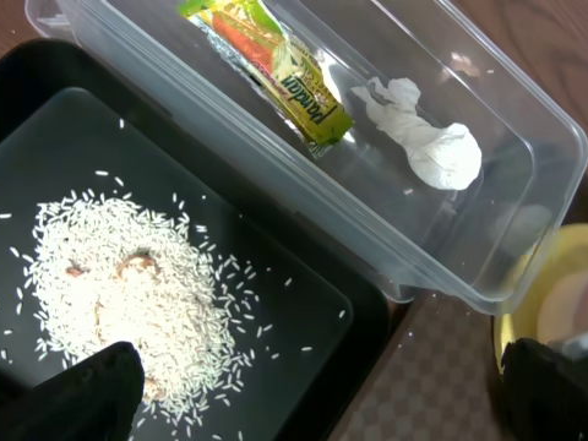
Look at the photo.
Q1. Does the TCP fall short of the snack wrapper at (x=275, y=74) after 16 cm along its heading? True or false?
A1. True

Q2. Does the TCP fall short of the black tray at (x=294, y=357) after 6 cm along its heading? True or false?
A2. True

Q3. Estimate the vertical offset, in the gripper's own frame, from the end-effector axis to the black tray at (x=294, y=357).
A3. Down by 13.4 cm

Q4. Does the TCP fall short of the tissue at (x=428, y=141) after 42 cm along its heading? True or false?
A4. False

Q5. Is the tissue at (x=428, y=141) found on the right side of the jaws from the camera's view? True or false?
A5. True

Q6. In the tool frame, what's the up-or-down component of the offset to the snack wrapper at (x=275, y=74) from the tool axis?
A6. Up by 4.2 cm

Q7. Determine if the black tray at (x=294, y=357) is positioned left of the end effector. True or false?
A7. True

